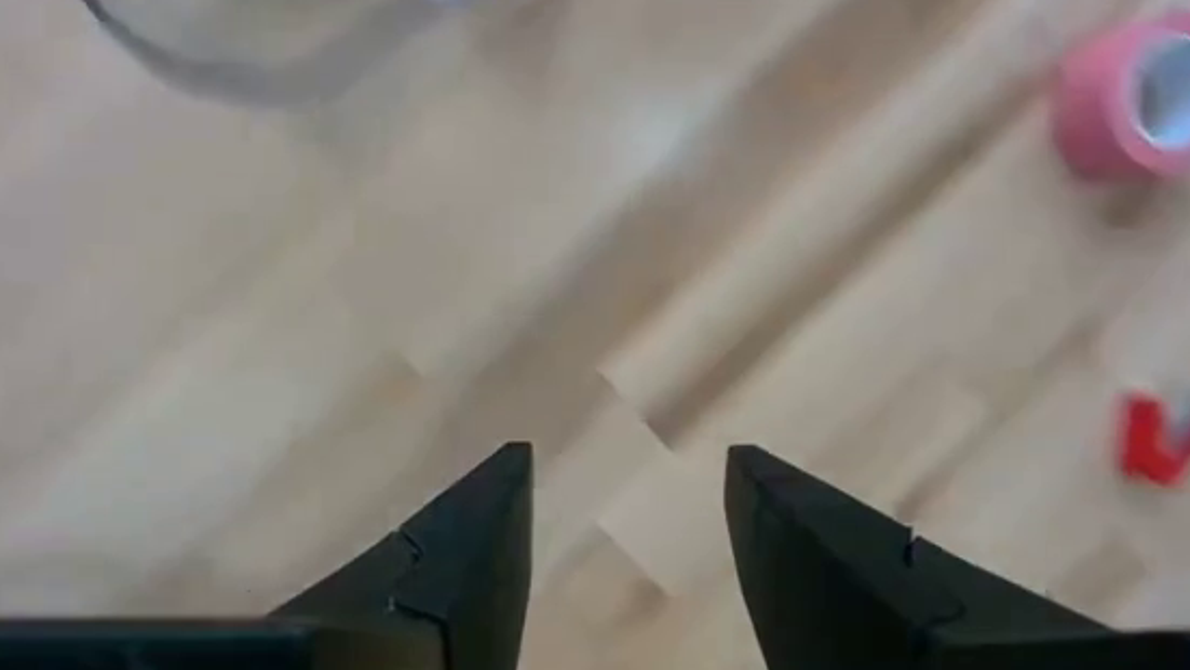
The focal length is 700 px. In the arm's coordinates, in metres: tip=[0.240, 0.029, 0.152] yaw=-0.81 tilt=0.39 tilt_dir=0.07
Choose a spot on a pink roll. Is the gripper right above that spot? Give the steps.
Pink roll: at (1150, 91)
Where the gripper would land: (490, 393)
Offset right in the picture ≈ 0.277 m
Offset up in the picture ≈ 0.124 m
Picture right, in the arm's axes = (cos(yaw), sin(yaw)) = (cos(-0.81), sin(-0.81)) = (0.689, -0.724)
Picture up, in the arm's axes = (-sin(yaw), cos(yaw)) = (0.724, 0.689)
Move = offset right * picture right + offset up * picture up = 0.277 * (0.689, -0.724) + 0.124 * (0.724, 0.689) = (0.281, -0.115) m
Target = tip + move = (0.240, 0.029) + (0.281, -0.115) = (0.521, -0.086) m
Length of the move = sqrt(0.281^2 + (-0.115)^2) = 0.304 m
Lined up (within 0.02 m)? 0.304 >= 0.02, so no
